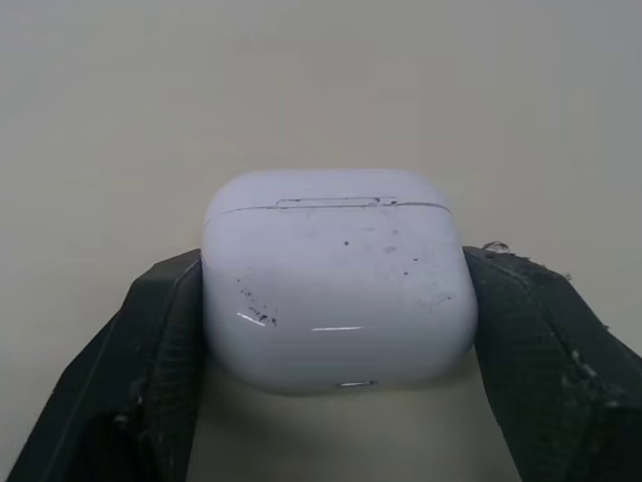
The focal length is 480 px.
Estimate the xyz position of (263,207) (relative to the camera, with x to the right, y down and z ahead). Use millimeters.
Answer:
(-11, -6, 88)

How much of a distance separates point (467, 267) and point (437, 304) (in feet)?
0.040

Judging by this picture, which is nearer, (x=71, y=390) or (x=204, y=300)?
(x=71, y=390)

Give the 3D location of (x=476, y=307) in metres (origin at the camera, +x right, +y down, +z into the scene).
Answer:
(0.027, 0.012, 0.086)

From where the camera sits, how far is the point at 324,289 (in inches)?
3.16

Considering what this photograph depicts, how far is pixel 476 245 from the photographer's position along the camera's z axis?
114 mm

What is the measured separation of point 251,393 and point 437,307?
39 mm

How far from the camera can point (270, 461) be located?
0.289ft

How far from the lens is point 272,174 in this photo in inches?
3.84

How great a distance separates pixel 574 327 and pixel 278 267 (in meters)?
0.045

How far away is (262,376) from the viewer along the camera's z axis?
0.266ft

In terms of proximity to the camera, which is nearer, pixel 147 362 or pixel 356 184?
pixel 147 362

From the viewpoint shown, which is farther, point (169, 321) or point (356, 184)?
point (356, 184)

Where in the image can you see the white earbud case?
(339, 278)

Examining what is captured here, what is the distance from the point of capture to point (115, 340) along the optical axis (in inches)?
2.54

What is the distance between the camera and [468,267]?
0.297ft

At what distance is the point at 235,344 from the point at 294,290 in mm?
13

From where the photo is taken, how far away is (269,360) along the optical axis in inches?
3.13
